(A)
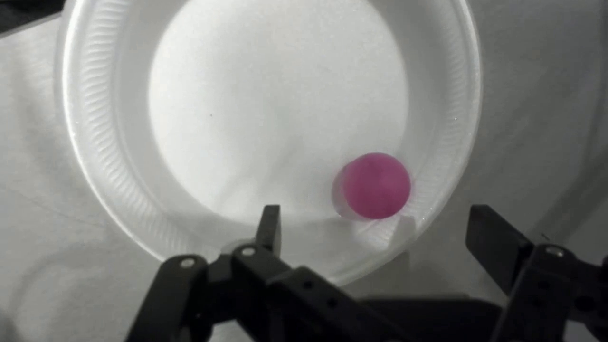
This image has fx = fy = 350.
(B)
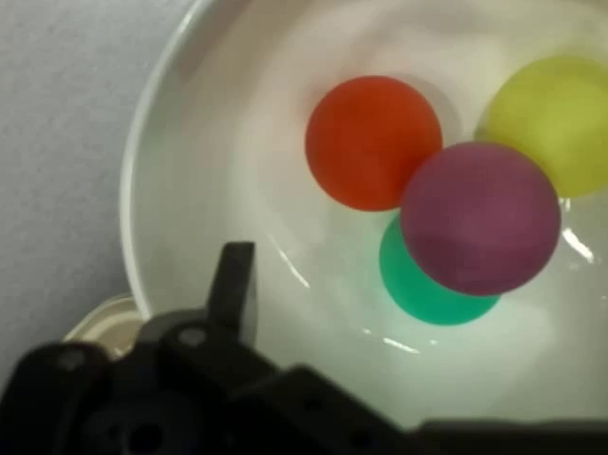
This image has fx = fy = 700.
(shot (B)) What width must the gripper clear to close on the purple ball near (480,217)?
42 millimeters
